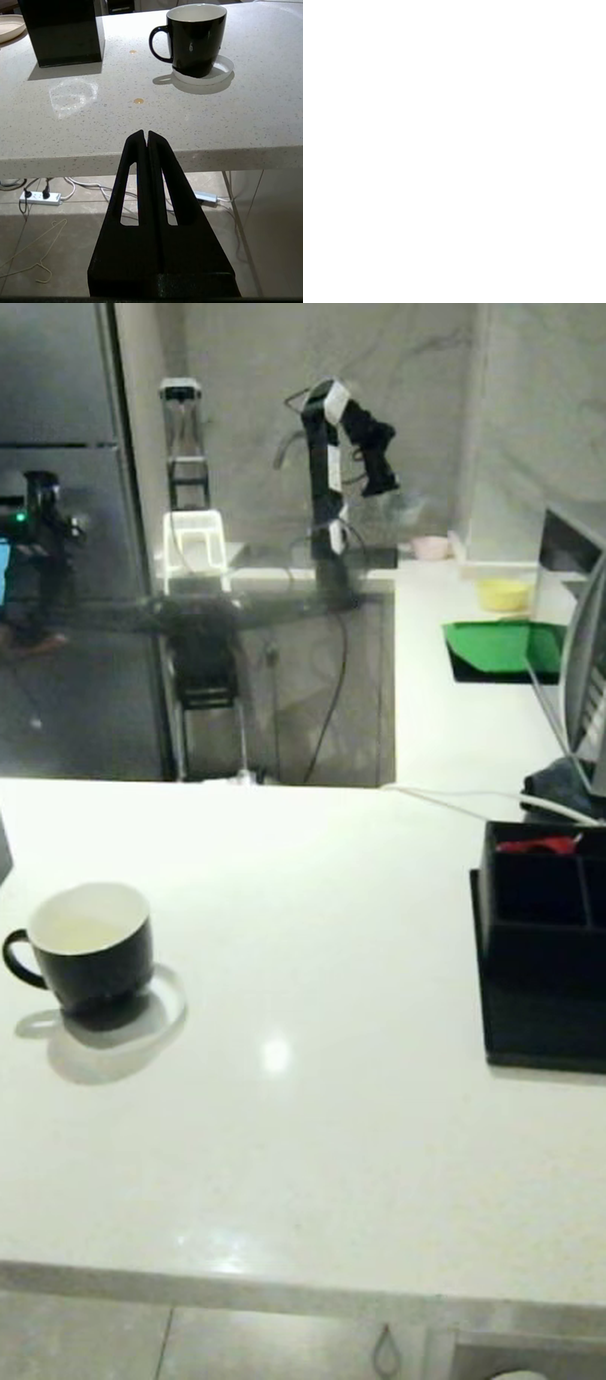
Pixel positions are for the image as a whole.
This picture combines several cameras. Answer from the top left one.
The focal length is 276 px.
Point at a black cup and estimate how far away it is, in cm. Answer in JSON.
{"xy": [195, 38], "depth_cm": 40.8}
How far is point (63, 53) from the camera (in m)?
0.524
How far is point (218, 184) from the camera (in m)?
1.379
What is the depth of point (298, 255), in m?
0.678
